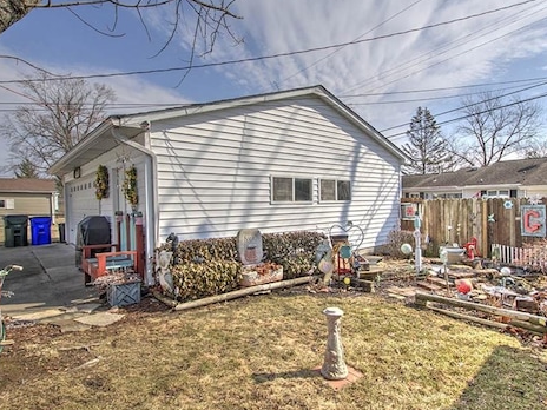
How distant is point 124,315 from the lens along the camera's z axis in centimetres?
524

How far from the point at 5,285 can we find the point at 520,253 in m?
11.8

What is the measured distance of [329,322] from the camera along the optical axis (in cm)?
300

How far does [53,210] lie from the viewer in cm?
2830

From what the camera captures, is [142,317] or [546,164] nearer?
[142,317]

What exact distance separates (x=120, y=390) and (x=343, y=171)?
774 cm

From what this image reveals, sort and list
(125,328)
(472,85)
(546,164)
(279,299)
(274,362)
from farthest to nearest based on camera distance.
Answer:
(546,164) → (472,85) → (279,299) → (125,328) → (274,362)

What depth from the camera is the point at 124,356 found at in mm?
3719

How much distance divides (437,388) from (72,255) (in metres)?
11.7

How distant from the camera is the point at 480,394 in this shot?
2.63 m

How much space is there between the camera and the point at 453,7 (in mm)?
8983

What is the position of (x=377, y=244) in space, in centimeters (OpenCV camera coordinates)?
(341, 128, 1037)

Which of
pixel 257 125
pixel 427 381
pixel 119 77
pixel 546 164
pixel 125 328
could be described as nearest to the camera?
pixel 427 381

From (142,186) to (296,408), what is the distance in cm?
508

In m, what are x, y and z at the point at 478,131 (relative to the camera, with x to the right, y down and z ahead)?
(20.22, -7.26, 30.89)

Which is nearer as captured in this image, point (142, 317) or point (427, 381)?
point (427, 381)

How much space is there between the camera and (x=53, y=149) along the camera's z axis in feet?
91.2

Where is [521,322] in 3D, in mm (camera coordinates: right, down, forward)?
(3134, 1479, 3895)

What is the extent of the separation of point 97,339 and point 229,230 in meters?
3.28

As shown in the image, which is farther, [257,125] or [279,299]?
[257,125]

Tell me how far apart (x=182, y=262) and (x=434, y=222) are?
311 inches

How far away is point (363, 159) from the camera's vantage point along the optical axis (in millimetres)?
9972

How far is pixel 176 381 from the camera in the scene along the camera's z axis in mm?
3100
